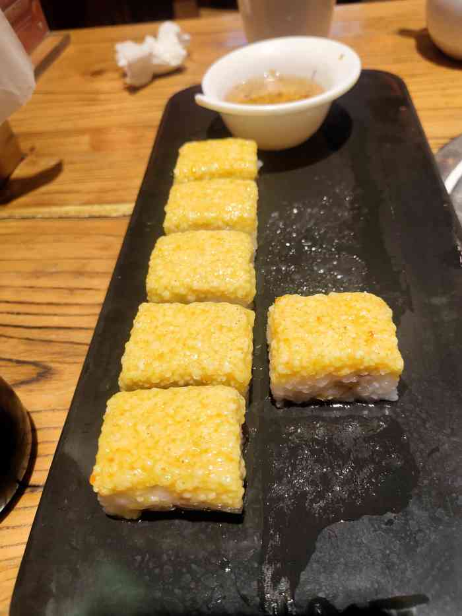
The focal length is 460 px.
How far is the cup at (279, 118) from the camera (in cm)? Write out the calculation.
Edges: (200, 82), (356, 82)
True size ≈ 8.7 cm
Size in the image = 356 - 200 = 156 px
Distance from the camera = focal length · true size / size in the image = 460 · 8.7 / 156 = 25.7 cm
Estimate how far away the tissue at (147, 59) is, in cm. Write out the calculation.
Edges: (119, 69), (189, 37)
True size ≈ 5.9 cm
Size in the image = √((189 - 119)² + (69 - 37)²) = 77 px
Distance from the camera = focal length · true size / size in the image = 460 · 5.9 / 77 = 35.2 cm
